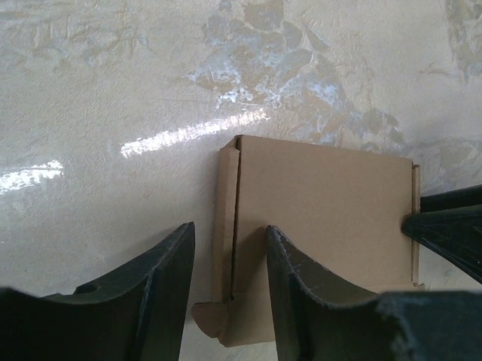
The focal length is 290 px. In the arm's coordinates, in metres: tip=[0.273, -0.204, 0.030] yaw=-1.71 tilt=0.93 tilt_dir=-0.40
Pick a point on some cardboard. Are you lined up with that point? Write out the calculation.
Cardboard: pixel (340, 202)
Going straight down, the gripper lands at: (229, 231)
Error right in the picture ≈ 0.066 m
Error up in the picture ≈ 0.014 m
Picture right, in the arm's axes = (cos(yaw), sin(yaw)) = (cos(-1.71), sin(-1.71)) = (-0.139, -0.990)
Picture up, in the arm's axes = (-sin(yaw), cos(yaw)) = (0.990, -0.139)
Move = error right × picture right + error up × picture up = 0.066 × (-0.139, -0.990) + 0.014 × (0.990, -0.139) = (0.005, -0.067) m
Target = tip + move = (0.273, -0.204) + (0.005, -0.067) = (0.278, -0.271) m
Distance to move = √(0.005² + (-0.067)²) = 0.067 m
Lined up (within 0.02 m)? 0.067 ≥ 0.02, so no
